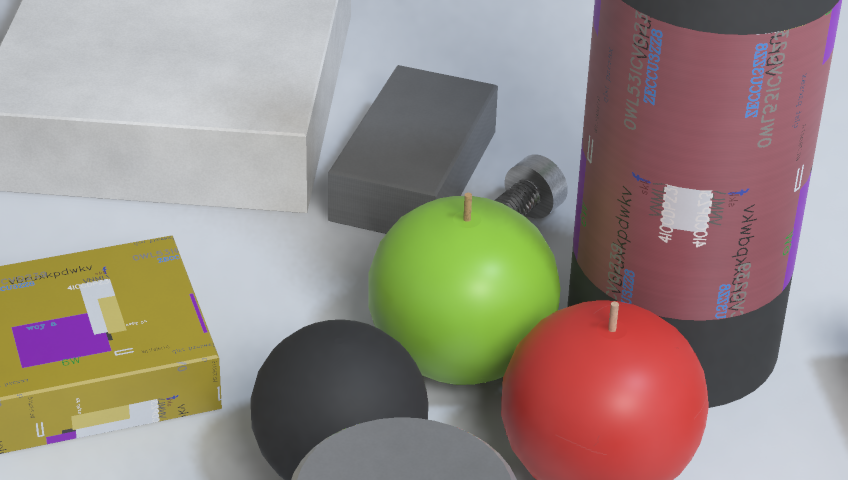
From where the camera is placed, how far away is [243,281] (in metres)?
0.718

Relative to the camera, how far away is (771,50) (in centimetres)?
58.3

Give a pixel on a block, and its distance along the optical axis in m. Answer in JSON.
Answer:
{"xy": [411, 148], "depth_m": 0.746}

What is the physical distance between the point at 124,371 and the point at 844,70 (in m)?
0.363

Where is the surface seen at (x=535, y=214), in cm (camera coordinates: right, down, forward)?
(4.3, -1.0, 75.1)

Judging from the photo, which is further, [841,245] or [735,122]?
[841,245]

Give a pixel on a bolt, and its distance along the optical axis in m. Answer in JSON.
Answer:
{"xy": [534, 187], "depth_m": 0.742}

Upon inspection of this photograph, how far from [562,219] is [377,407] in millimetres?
179

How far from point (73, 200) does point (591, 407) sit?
255 mm

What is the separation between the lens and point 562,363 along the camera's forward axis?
0.602 metres

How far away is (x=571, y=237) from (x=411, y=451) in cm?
24.4

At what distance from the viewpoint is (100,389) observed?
2.101ft

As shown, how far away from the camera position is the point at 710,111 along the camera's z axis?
1.950ft

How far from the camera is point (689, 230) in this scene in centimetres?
62.3

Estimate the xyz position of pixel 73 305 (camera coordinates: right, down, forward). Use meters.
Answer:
(-0.119, 0.022, 0.667)

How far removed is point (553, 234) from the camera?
2.446ft

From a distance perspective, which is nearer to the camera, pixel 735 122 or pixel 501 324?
pixel 735 122

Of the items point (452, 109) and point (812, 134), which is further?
point (452, 109)

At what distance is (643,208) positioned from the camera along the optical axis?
24.57 inches
